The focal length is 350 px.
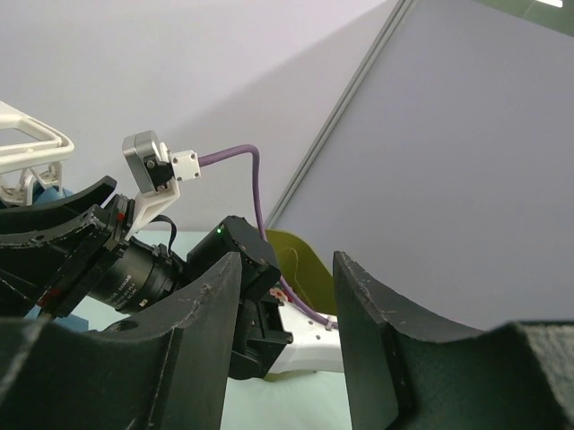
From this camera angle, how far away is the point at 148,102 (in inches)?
31.10

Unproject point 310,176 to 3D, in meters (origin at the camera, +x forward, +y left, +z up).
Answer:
(1.249, -0.089, 0.149)

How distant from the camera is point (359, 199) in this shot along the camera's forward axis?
3.632 feet

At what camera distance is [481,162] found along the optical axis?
0.881 metres

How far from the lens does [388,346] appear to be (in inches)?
2.81

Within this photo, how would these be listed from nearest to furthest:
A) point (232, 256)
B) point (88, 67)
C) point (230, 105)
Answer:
point (232, 256)
point (88, 67)
point (230, 105)

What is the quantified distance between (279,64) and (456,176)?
541 mm

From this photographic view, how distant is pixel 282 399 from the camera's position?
78.4 cm

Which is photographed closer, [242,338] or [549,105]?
[242,338]

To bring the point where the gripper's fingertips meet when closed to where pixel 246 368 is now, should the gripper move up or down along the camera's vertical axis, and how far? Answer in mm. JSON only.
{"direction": "down", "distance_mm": 118}

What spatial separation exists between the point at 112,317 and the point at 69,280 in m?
0.536

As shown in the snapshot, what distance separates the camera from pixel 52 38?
626 millimetres

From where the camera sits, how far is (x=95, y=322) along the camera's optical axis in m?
0.711

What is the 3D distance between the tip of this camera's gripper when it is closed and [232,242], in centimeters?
15.0

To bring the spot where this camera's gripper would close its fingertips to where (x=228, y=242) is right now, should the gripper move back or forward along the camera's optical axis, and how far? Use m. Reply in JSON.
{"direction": "forward", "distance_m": 0.146}

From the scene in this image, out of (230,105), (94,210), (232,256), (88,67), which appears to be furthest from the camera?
(230,105)

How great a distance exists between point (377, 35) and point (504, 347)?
1.221m

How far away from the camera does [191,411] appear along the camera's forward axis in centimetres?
8.4

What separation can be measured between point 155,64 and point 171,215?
422 mm

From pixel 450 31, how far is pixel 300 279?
2.621 feet

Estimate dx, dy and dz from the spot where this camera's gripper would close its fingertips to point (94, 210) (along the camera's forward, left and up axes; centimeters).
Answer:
(11.1, 13.4, 2.4)

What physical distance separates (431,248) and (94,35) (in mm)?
884

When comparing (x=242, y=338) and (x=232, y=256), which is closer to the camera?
(x=232, y=256)

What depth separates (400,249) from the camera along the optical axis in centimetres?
100.5

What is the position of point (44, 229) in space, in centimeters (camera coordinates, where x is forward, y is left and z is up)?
(27.5, 18.1, -0.8)

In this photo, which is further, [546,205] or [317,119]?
[317,119]

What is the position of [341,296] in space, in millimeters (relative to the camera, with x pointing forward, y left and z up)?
(130, -20, -28)
